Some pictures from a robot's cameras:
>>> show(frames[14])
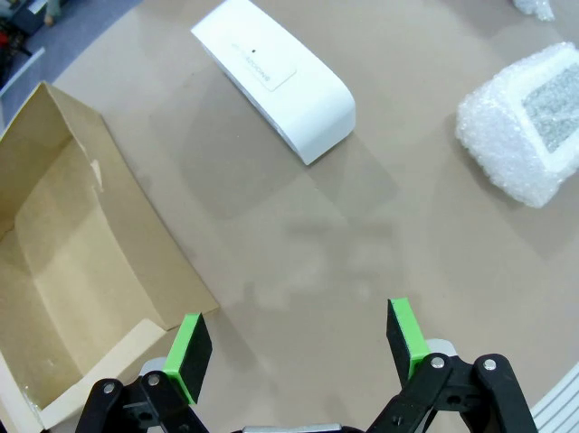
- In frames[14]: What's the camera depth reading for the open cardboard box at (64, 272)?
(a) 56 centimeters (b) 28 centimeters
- b
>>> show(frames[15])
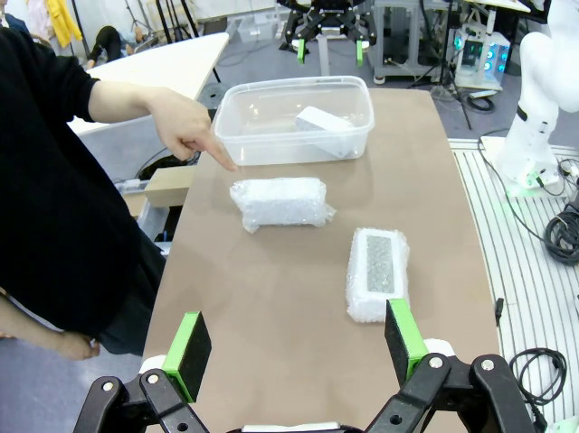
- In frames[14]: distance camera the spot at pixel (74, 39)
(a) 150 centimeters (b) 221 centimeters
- a
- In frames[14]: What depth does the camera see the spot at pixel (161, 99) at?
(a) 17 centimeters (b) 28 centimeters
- b
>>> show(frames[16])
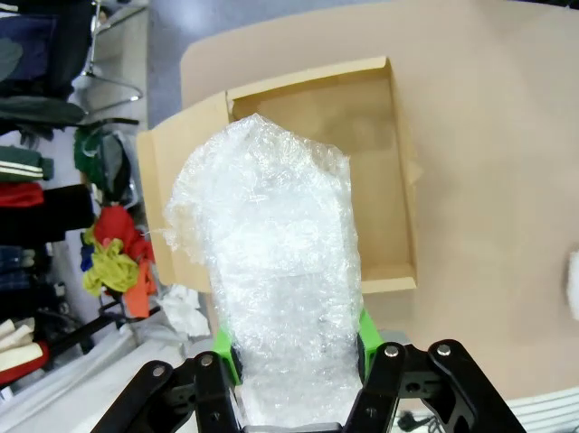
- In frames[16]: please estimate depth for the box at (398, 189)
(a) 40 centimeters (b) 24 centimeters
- a
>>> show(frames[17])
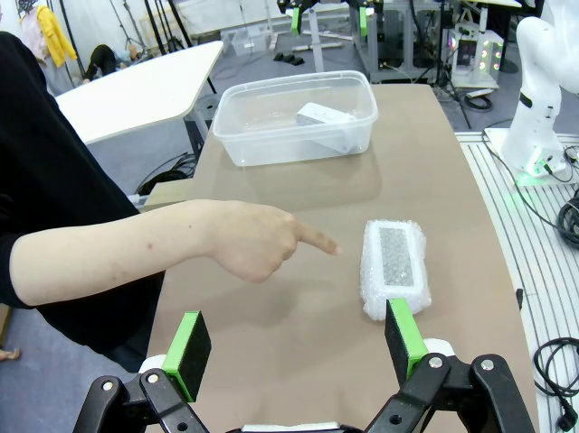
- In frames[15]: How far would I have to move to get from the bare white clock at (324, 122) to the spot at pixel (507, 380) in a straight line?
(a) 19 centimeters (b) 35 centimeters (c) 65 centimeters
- c
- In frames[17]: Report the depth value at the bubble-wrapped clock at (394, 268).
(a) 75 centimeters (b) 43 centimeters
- b
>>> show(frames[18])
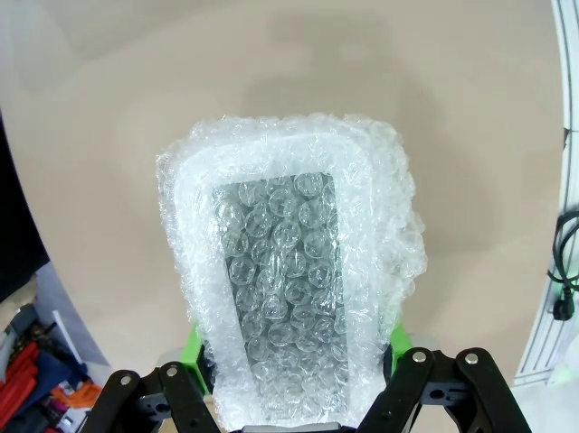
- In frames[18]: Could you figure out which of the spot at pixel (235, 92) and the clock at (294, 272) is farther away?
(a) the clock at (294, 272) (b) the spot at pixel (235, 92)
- b
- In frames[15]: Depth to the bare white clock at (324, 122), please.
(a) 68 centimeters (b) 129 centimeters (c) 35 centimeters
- a
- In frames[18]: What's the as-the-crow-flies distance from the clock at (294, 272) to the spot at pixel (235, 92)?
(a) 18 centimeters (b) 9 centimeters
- a
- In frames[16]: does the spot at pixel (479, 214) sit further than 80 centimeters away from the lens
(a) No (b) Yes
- a
